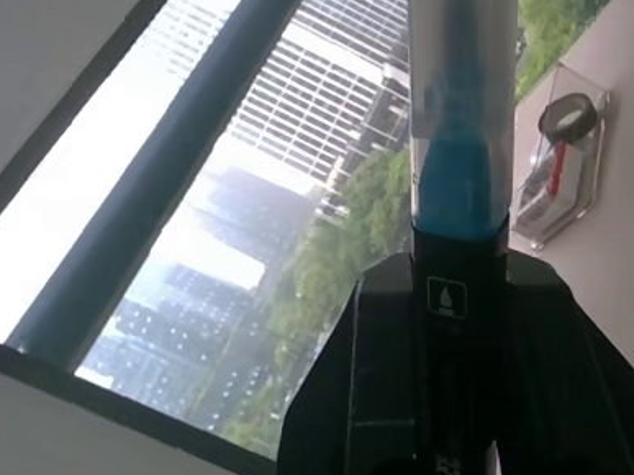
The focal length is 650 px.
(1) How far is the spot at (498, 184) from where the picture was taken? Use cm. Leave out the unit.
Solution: 7.5
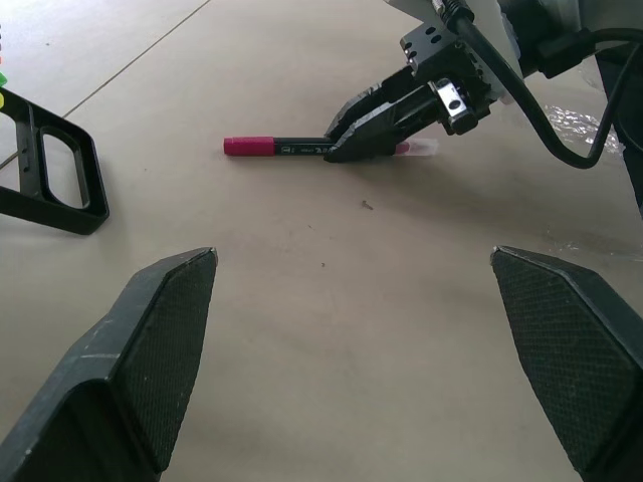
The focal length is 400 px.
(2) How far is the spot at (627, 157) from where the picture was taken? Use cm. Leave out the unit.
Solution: 26.7
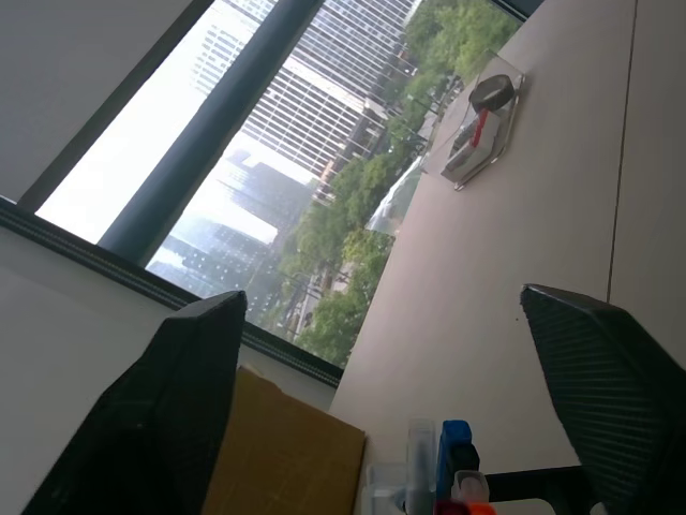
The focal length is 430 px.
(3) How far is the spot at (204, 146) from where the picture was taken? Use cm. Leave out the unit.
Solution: 85.6
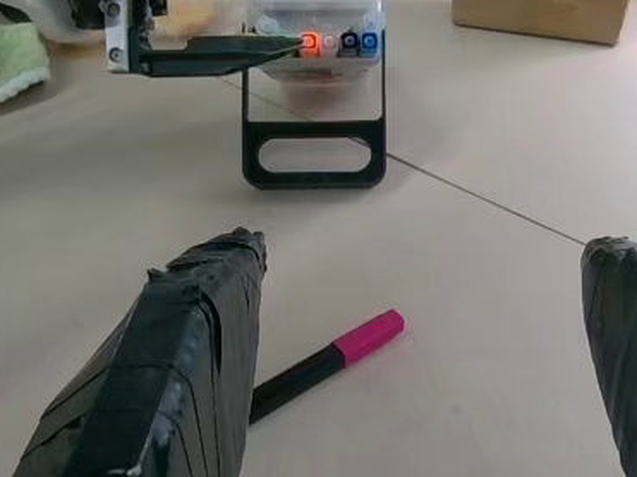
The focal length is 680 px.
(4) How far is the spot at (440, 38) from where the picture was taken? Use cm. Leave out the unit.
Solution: 51.5
